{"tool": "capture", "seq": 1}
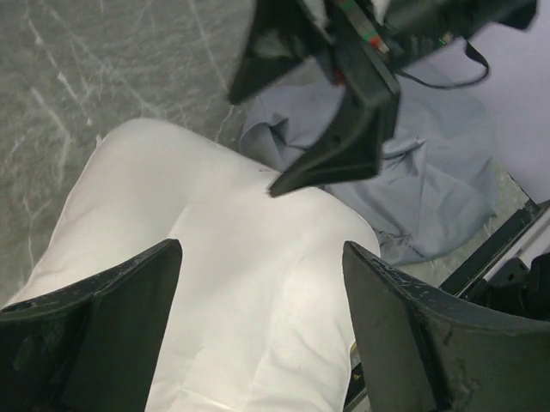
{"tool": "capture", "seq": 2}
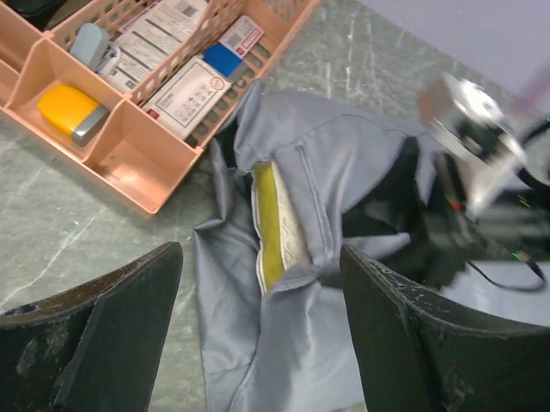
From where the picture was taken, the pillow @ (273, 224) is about 35.2 centimetres away.
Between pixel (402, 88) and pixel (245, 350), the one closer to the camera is pixel (245, 350).
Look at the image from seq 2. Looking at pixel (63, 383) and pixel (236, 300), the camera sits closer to pixel (63, 383).
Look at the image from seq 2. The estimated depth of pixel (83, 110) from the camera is 32.5 centimetres.
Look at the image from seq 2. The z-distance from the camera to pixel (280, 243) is 34.2 centimetres.
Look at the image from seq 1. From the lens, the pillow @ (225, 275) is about 33.3 centimetres away.
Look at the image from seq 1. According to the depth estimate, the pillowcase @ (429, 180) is 54.4 centimetres from the camera.
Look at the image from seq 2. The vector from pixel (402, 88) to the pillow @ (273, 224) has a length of 42.7 centimetres.
